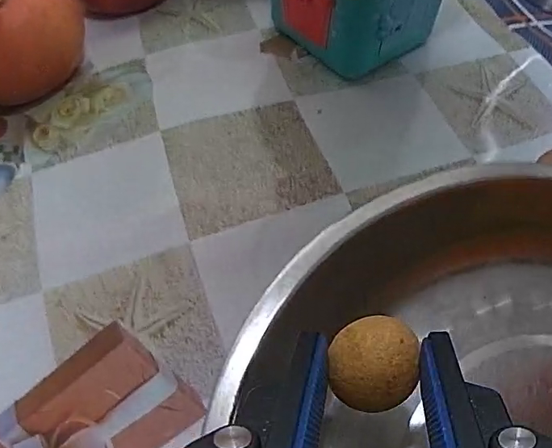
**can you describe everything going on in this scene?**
a gripper is holding a small round brownish-yellow object over a shiny metal bowl. the bowl sits on a checkered tablecloth, with a teal and red container near the top and a reddish-brown box-like item at the lower left. part of a round orange object shows in the upper left corner.

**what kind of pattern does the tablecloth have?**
it has a checkered pattern of pale and sandy beige squares, some with starfish designs.

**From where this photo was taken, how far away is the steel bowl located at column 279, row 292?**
15.4 centimetres

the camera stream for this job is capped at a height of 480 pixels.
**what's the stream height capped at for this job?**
480 pixels

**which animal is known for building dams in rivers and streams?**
the beaver

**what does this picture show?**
a gripper holding a round brownish-yellow item above a metal bowl on a checkered tablecloth.

